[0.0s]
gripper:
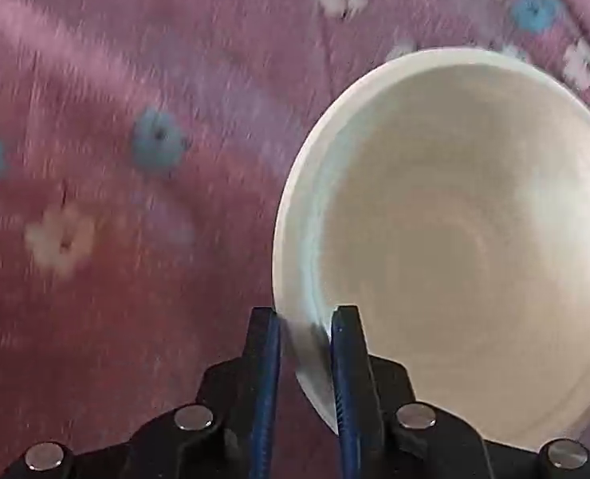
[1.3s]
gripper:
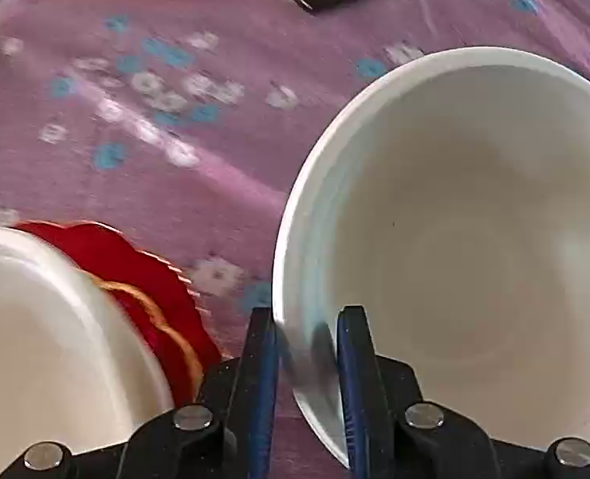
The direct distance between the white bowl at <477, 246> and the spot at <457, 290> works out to 0.017m.
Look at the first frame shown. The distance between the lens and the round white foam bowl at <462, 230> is 0.170m.
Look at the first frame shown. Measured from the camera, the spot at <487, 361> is 0.163m away.
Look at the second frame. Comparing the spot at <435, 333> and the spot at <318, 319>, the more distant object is the spot at <435, 333>.
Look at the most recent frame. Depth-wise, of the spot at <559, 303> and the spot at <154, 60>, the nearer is the spot at <559, 303>.
